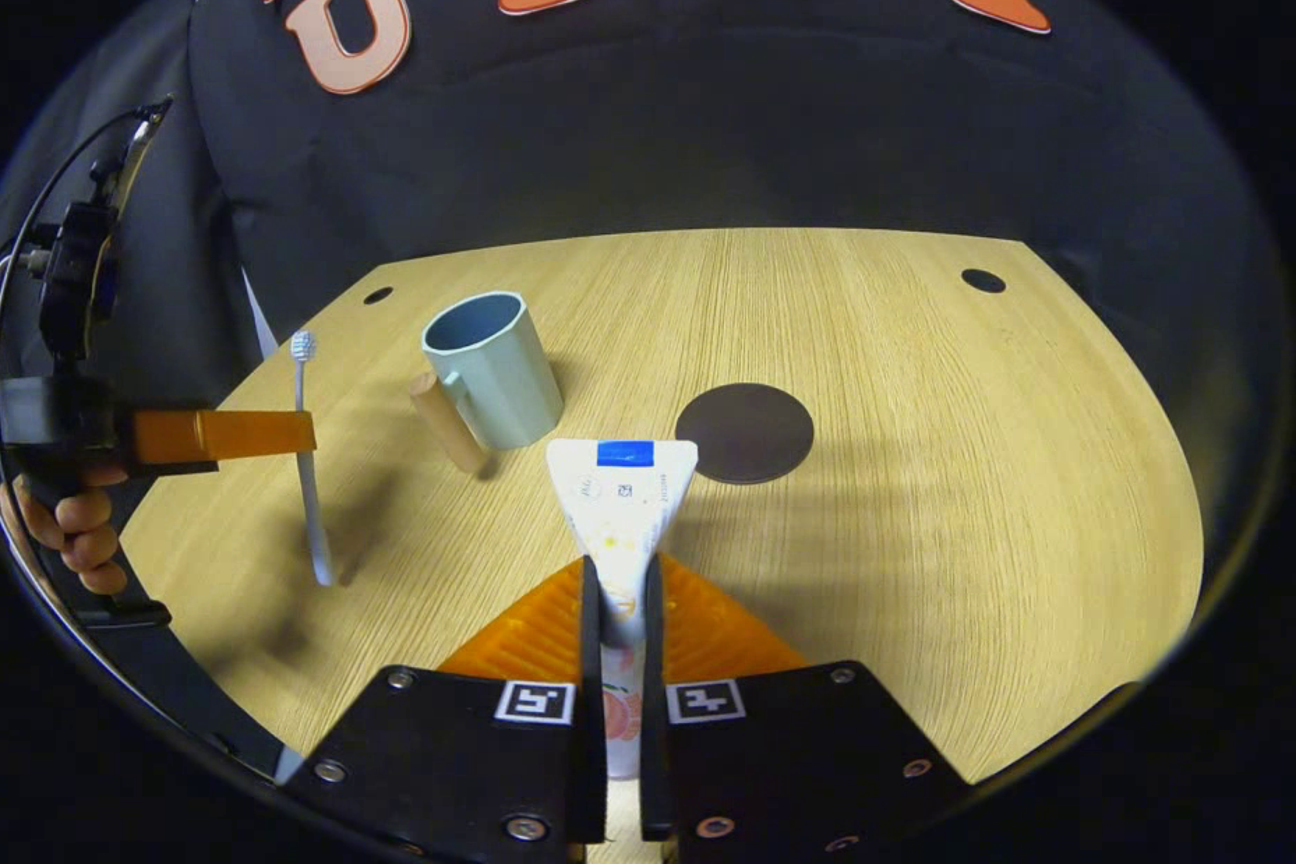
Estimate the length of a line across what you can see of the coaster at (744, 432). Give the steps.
True span ≈ 9.6 cm
Edges: (675, 434), (814, 434)
Span in pixels = 814 - 675 = 139 px
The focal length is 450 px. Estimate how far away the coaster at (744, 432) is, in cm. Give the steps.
Depth = focal length · true span / span in pixels = 450 · 9.6 / 139 = 31.1 cm
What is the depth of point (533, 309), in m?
0.500
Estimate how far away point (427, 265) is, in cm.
71.8
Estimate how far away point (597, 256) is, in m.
0.588
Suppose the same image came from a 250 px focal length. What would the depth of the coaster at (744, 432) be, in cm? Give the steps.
Depth = focal length · true span / span in pixels = 250 · 9.6 / 139 = 17.3 cm
